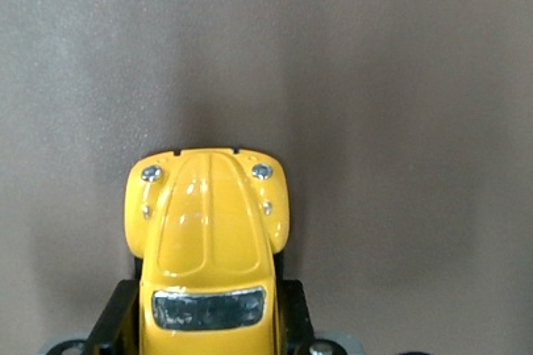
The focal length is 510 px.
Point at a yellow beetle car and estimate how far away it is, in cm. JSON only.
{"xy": [205, 208], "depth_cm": 13.2}
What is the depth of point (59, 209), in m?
0.156
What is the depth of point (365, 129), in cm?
15.9
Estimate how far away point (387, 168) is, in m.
0.161
